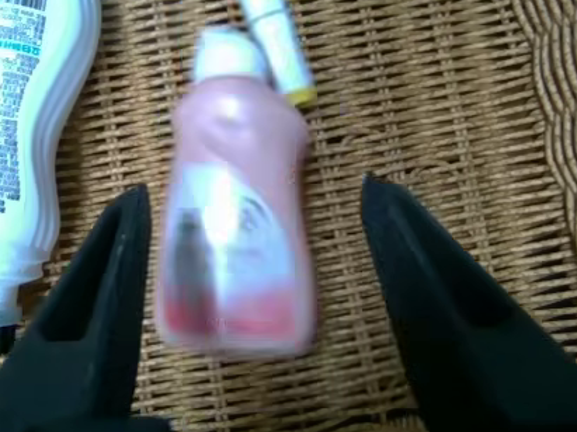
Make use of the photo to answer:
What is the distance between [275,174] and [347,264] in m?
0.06

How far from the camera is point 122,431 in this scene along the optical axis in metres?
0.06

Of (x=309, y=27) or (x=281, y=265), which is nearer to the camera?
(x=281, y=265)

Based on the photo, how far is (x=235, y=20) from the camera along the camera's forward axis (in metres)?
0.19

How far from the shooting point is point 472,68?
0.21 meters

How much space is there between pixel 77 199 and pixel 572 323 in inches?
8.26

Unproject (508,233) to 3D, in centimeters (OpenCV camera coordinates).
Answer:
(9.0, 0.7, 20.4)

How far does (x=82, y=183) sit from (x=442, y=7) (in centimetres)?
17.4

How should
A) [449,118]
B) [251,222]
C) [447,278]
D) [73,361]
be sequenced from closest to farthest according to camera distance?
[73,361]
[447,278]
[251,222]
[449,118]

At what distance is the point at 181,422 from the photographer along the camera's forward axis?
7.09 inches

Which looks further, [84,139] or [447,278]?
[84,139]

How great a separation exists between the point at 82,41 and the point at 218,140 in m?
0.07

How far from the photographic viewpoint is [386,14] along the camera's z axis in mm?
204

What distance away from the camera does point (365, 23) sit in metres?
0.20

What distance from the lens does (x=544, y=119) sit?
20.8 centimetres

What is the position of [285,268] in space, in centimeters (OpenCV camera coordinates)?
(-0.1, 1.7, 15.0)

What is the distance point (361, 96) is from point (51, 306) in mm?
158

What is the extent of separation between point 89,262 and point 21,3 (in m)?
0.11

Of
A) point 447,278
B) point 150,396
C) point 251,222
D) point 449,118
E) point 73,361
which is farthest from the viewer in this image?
point 449,118

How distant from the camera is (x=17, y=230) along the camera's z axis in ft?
0.47

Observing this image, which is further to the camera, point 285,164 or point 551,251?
point 551,251

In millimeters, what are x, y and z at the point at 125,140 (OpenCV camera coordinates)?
(-69, -32, 184)

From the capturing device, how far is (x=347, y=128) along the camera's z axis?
0.20m
